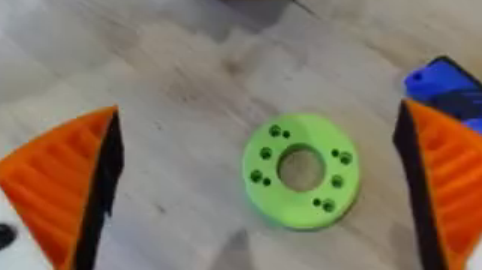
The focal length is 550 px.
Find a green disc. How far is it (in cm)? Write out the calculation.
Location: (301, 171)
Edges: (242, 171), (358, 171)
Span in the image = 358 − 242 = 116 px
Real span ≈ 8.8 cm
Distance from the camera = focal length × real span / span in the image = 550 × 8.8 / 116 = 41.7 cm
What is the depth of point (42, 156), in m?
0.147
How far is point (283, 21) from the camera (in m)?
0.491
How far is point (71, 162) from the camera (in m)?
0.146
